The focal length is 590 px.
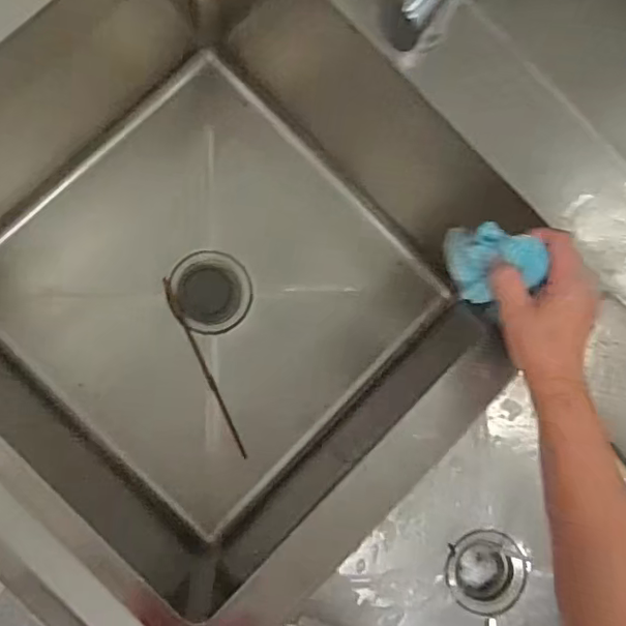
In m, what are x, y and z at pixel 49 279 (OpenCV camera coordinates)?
(-0.354, -0.042, 0.781)

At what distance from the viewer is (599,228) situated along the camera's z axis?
24.00 inches

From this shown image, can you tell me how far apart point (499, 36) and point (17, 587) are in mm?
693

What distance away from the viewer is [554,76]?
2.030 ft

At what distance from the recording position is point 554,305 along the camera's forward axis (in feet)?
1.566

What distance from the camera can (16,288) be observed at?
76.4cm

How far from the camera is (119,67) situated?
0.752 metres

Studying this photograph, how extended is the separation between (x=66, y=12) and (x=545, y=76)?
1.597ft

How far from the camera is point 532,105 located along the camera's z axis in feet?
2.027

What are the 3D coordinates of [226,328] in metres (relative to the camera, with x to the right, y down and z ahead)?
(-0.122, 0.025, 0.819)

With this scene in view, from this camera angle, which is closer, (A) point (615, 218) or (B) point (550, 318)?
(B) point (550, 318)

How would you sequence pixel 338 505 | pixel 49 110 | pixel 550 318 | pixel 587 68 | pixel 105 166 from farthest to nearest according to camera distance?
pixel 105 166, pixel 49 110, pixel 587 68, pixel 338 505, pixel 550 318

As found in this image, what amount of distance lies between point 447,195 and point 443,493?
1.355 ft

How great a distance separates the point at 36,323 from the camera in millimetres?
762

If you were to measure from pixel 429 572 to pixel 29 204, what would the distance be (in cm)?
74.3

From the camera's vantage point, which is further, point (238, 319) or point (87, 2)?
point (238, 319)

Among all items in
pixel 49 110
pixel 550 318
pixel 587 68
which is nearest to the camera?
pixel 550 318

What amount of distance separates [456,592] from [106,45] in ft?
2.758

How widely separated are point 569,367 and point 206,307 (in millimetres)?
494

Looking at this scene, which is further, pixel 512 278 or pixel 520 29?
pixel 520 29

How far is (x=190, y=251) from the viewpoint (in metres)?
0.831

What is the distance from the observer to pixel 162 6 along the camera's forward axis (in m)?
0.725

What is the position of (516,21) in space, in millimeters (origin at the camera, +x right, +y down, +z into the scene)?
(201, -287, 620)
